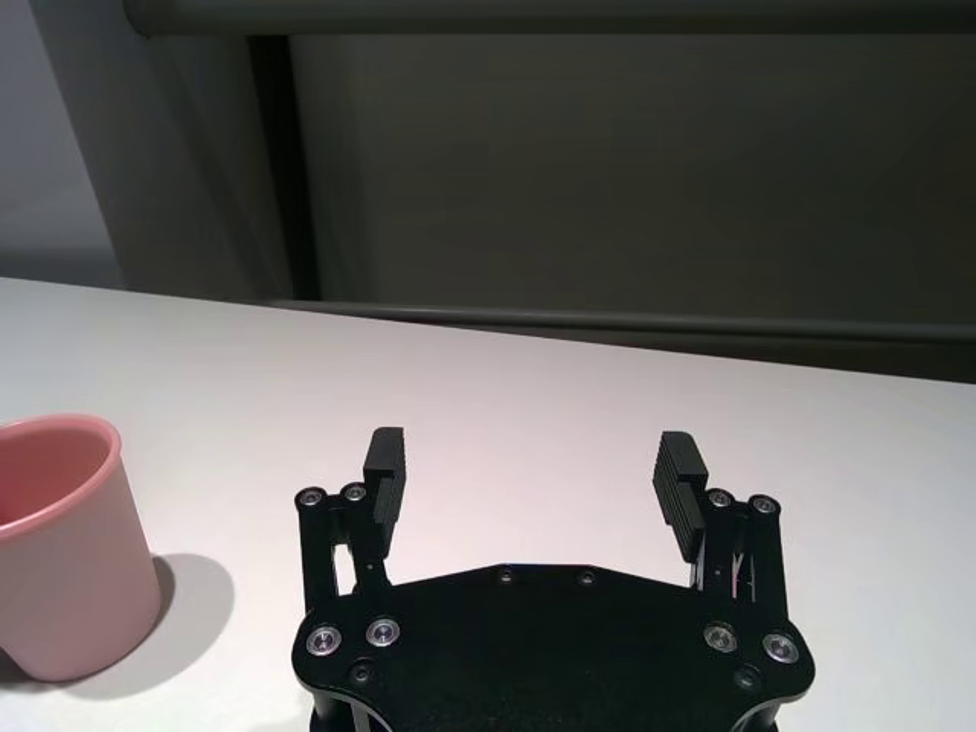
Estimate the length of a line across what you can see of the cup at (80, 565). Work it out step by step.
Actual size ~ 9.8 cm
Edges: (80, 417), (80, 676)
Size in the image = 676 - 417 = 259 px
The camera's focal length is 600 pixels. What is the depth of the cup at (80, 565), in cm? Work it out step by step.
Distance from the camera = focal length * actual size / size in the image = 600 * 9.8 / 259 = 22.7 cm
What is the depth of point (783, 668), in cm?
9.9
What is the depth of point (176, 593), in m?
0.260
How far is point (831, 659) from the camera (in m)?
0.232
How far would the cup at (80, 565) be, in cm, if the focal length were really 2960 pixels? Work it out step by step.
Distance from the camera = focal length * actual size / size in the image = 2960 * 9.8 / 259 = 112.0 cm
